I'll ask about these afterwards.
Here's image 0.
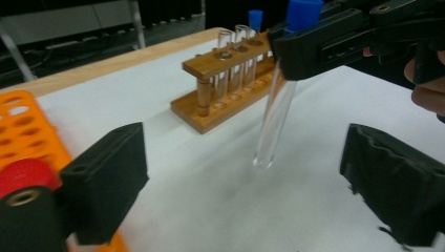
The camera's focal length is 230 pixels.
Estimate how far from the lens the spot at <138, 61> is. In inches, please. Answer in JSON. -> {"answer_in": 18.2}
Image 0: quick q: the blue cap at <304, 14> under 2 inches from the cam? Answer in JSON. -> {"answer": false}
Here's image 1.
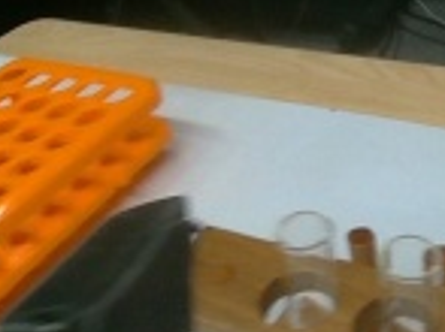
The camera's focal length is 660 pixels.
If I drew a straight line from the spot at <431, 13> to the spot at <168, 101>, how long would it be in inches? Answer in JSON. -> {"answer_in": 60.9}
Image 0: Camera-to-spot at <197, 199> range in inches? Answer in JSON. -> {"answer_in": 8.7}
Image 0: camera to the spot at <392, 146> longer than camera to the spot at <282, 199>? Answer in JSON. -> {"answer": false}
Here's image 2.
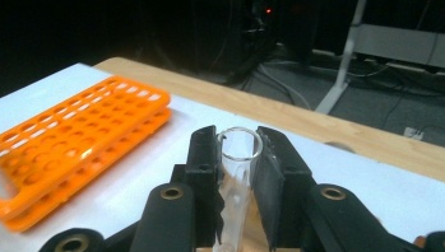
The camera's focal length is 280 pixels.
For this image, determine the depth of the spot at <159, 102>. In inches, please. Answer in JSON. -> {"answer_in": 14.7}
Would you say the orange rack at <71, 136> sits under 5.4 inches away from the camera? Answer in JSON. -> {"answer": false}
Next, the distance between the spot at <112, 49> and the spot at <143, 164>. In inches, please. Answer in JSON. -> {"answer_in": 53.1}
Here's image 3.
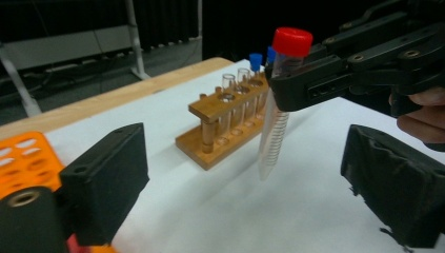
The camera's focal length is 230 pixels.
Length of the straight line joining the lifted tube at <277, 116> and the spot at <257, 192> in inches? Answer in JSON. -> {"answer_in": 5.9}
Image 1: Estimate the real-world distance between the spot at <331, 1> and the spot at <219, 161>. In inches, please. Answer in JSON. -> {"answer_in": 51.7}
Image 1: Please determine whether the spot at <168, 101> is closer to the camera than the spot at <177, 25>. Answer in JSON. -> {"answer": true}
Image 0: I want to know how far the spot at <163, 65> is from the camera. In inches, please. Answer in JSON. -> {"answer_in": 16.4}
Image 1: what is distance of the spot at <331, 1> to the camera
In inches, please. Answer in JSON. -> {"answer_in": 63.5}
